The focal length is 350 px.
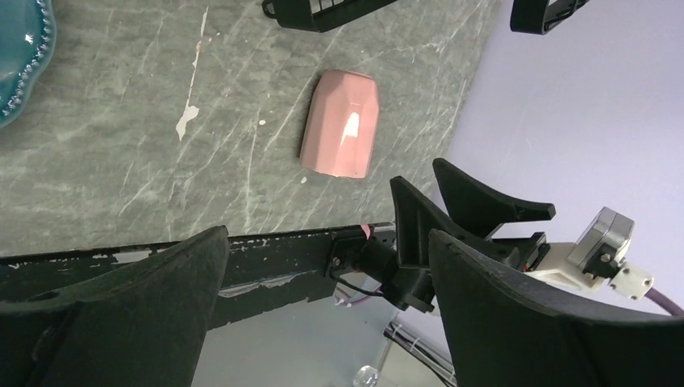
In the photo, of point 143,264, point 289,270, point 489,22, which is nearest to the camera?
point 143,264

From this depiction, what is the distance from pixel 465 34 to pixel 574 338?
68.9 centimetres

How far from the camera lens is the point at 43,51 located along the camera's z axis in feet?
0.62

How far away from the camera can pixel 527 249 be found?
28.0cm

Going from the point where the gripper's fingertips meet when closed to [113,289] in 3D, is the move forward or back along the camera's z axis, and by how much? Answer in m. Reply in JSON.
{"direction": "back", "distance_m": 0.069}

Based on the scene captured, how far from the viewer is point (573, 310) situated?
0.07m

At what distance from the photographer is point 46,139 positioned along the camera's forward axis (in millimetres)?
241

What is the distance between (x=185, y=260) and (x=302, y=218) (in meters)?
0.37

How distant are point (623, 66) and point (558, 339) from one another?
0.79m

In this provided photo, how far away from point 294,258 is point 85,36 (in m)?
0.34

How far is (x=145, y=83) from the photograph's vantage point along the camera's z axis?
0.27 metres

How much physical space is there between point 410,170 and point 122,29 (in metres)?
0.52

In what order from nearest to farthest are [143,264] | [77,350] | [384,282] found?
[77,350]
[143,264]
[384,282]

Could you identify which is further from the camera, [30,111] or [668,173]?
[668,173]

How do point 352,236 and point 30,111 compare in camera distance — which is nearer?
point 30,111

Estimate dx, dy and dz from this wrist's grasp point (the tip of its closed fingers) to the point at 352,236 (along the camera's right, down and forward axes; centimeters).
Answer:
(2.4, 5.0, 43.0)

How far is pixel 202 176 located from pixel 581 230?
69.2 centimetres

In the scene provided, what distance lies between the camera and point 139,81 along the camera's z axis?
0.888 feet

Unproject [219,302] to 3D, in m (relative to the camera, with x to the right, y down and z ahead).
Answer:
(-0.145, 0.128, 0.413)

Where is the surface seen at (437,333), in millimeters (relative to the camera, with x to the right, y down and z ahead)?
(237, 338, 851)

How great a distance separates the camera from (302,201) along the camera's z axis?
469 mm

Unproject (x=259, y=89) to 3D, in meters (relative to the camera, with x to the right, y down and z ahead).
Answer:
(-0.083, -0.109, 0.354)

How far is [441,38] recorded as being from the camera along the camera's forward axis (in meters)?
0.58

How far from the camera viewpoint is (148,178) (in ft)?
1.00

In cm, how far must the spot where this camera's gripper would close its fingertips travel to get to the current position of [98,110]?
22.1

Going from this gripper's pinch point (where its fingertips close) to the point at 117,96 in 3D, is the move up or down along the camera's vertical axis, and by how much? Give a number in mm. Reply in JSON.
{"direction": "up", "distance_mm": 93}
